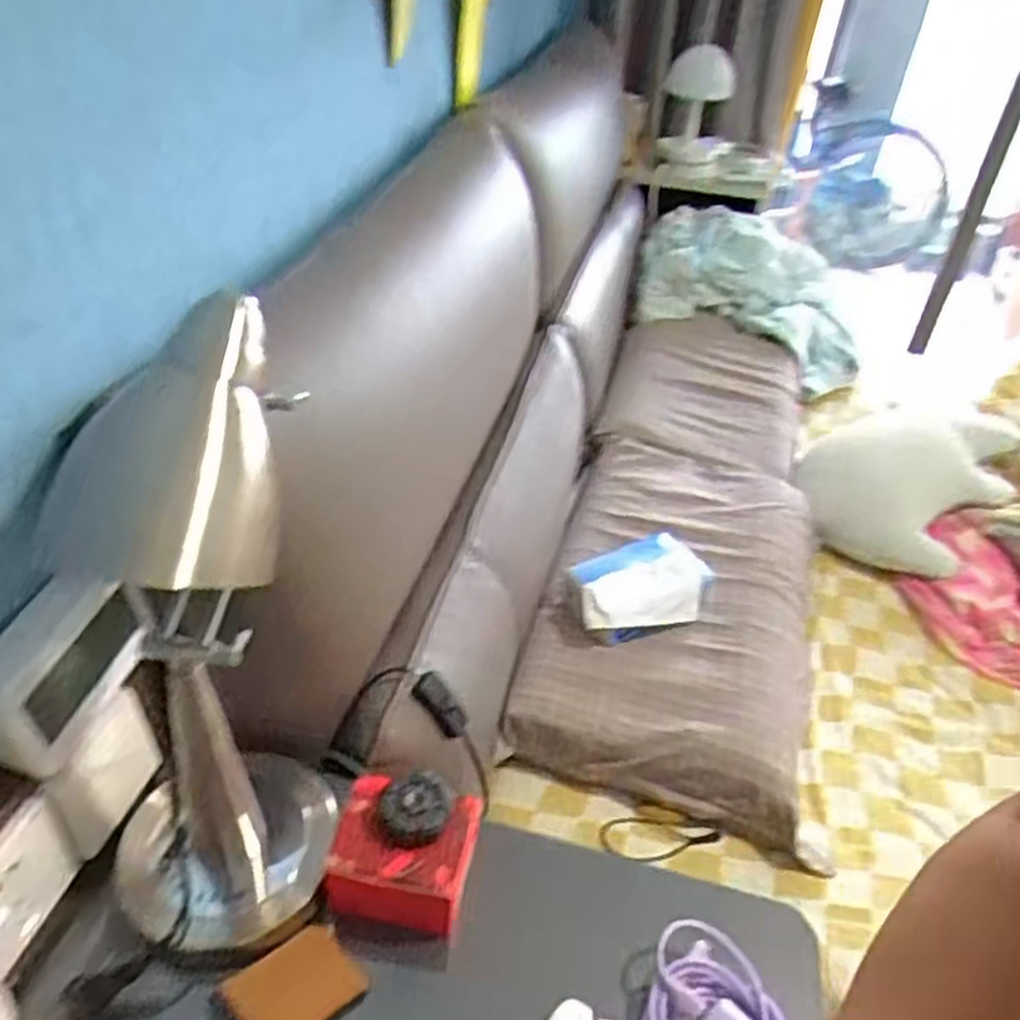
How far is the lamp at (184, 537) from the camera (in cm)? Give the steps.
Endpoints: (192, 307), (285, 939)
Actual size ≈ 38.7 cm
Apparent size = √((285 − 192)² + (939 − 307)²) = 639 px
Focal length ≈ 850 px
Distance = focal length × actual size / apparent size = 850 × 38.7 / 639 = 51.5 cm
